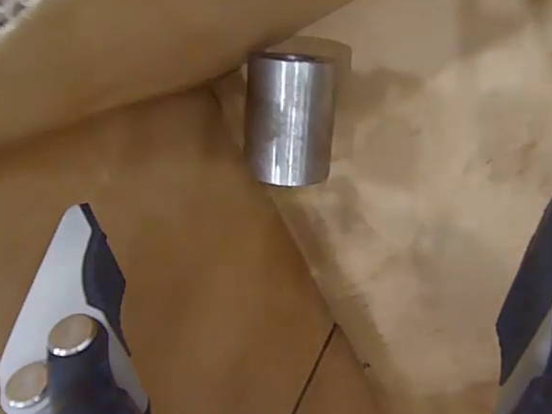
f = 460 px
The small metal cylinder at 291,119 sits 19.5 cm from the camera.
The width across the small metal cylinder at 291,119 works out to 3.9 cm.
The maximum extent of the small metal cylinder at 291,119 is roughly 5.7 cm.
